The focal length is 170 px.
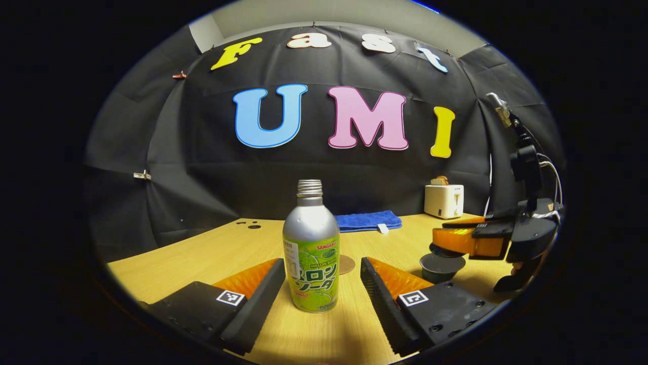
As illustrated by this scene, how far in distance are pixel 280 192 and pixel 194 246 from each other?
39.3cm

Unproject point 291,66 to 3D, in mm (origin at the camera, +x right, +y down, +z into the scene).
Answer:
(-138, -602, 534)

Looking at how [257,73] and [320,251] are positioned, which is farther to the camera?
[257,73]

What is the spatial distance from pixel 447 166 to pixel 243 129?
0.941 metres

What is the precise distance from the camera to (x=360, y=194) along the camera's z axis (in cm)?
62.1

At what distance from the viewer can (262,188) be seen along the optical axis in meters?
0.606

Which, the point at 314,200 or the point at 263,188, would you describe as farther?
the point at 263,188

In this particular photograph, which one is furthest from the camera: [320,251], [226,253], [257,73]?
[257,73]

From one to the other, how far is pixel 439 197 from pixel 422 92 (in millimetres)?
557

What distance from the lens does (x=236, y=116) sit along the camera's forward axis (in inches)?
22.03

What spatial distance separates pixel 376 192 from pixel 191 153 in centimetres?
86.2

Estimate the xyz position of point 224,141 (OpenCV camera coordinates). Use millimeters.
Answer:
(-415, -207, 574)

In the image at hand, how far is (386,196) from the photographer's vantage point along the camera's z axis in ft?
2.065

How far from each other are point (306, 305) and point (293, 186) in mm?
494

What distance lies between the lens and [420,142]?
594 millimetres

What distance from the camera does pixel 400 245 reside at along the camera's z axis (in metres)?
0.362

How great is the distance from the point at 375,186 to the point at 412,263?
400 mm

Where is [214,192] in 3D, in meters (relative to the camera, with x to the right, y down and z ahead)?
(-0.473, 0.040, 0.598)

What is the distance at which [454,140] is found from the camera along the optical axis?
0.586 m

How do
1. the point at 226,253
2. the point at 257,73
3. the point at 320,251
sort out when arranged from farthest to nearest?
the point at 257,73 > the point at 226,253 > the point at 320,251

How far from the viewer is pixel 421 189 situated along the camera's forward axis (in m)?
0.626

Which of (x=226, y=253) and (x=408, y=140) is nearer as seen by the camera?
(x=226, y=253)

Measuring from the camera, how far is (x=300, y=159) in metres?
0.594
